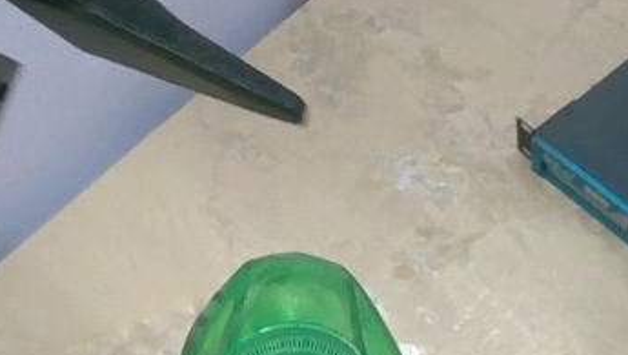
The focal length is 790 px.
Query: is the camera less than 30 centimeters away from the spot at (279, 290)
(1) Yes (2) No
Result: 1
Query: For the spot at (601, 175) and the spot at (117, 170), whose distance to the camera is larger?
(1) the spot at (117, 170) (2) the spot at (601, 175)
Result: 1
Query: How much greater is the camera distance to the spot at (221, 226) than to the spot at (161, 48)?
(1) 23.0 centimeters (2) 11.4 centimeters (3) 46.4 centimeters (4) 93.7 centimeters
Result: 3
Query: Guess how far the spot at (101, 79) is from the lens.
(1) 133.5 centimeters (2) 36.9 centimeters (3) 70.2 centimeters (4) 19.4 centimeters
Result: 3
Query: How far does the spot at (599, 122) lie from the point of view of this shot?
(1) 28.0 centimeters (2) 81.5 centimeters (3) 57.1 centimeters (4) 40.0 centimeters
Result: 3
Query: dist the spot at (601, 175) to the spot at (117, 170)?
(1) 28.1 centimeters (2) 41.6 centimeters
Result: 2
